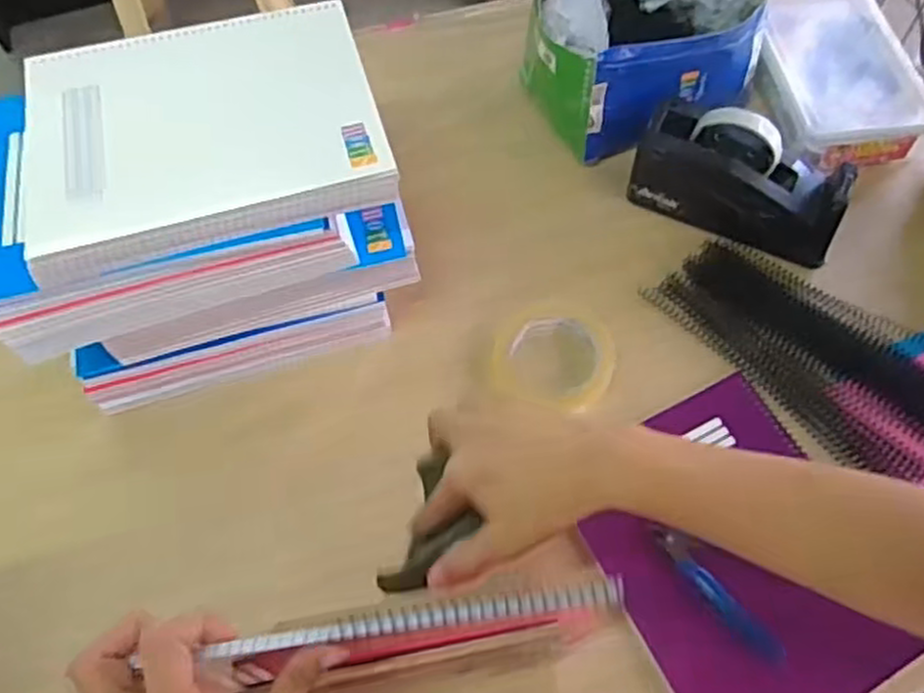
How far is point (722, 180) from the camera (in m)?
0.692
